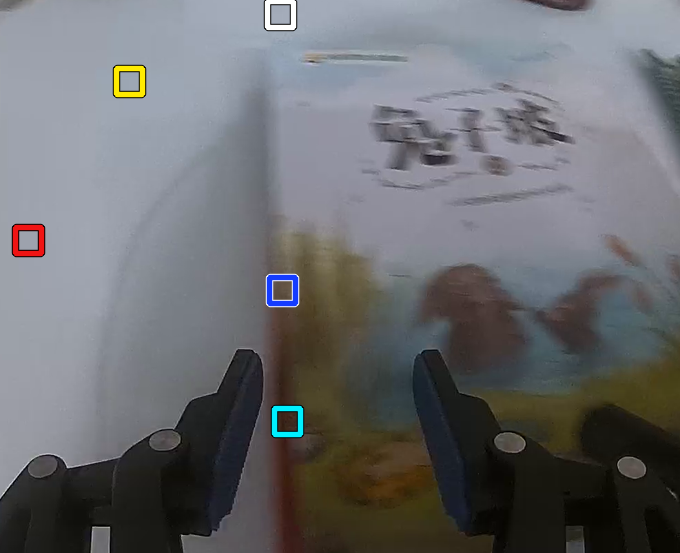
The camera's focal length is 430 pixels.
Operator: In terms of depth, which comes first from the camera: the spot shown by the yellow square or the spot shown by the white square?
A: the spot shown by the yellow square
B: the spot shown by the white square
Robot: A
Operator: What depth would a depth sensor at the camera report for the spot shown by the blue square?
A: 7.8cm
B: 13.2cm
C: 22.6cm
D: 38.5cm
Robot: B
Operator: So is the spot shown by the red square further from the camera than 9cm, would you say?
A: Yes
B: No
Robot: A
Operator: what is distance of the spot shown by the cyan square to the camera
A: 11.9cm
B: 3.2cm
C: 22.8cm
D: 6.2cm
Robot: A
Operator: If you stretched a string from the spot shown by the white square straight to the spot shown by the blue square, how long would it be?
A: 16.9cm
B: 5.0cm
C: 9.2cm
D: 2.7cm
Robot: A
